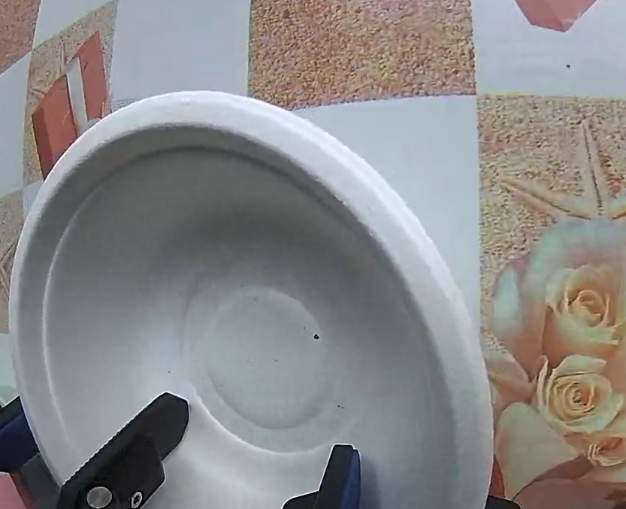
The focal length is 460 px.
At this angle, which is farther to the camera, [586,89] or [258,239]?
[258,239]

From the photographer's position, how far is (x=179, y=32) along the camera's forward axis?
0.426 feet

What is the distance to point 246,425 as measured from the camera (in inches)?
5.12

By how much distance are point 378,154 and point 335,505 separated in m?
0.078

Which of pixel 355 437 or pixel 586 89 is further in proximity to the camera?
pixel 355 437

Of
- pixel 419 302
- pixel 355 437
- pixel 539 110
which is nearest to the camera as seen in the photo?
pixel 419 302

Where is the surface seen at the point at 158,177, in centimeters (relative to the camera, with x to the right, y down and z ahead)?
(-3.6, -1.9, 10.4)

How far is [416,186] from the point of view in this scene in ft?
0.345

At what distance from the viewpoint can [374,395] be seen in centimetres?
10.9

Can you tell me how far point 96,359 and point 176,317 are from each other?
0.028 metres

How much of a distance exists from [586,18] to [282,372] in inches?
4.74

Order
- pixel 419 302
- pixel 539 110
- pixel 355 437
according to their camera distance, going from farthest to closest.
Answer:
pixel 355 437 > pixel 539 110 > pixel 419 302

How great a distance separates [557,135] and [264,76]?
0.246 ft

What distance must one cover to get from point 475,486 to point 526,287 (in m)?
0.048

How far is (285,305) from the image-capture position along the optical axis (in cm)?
12.1

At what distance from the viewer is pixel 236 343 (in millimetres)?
129

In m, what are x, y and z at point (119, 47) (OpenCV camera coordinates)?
(-0.070, -0.073, 0.141)

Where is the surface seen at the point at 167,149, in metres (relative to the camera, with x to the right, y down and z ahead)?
(-0.032, -0.023, 0.095)

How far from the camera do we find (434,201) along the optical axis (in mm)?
104

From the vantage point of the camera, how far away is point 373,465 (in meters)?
0.107

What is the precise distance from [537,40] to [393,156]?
45mm

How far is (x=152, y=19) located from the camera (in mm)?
134

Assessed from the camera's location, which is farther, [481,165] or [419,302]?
[481,165]
